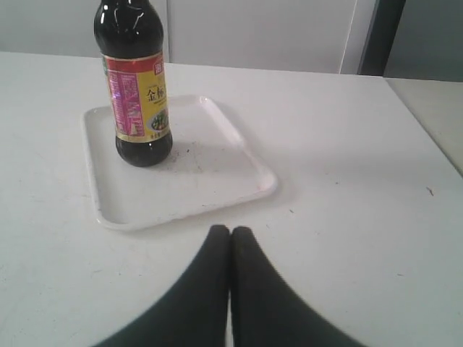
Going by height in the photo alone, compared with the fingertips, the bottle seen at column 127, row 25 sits higher.
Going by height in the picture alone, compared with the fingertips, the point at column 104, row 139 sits higher.
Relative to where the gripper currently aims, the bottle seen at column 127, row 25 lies 89 mm left and 71 mm up.
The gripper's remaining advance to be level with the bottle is 243 mm.
